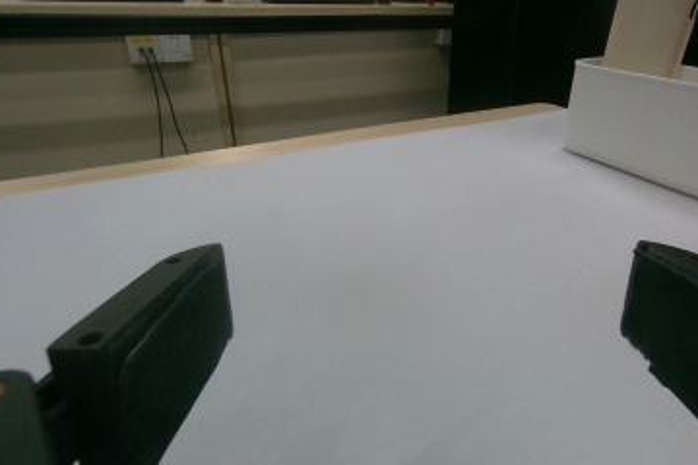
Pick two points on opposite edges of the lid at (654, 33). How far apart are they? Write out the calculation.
Real span ≈ 7.5 cm
Endpoints: (611, 26), (688, 40)
Span in the image = √((688 − 611)² + (40 − 26)²) = 78 px
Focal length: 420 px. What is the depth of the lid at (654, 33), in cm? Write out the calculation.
Depth = focal length × real span / span in the image = 420 × 7.5 / 78 = 40.4 cm
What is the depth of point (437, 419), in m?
0.184
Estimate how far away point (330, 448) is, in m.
0.171
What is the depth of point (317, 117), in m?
1.640
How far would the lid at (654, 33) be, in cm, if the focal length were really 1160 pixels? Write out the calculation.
Depth = focal length × real span / span in the image = 1160 × 7.5 / 78 = 111.5 cm
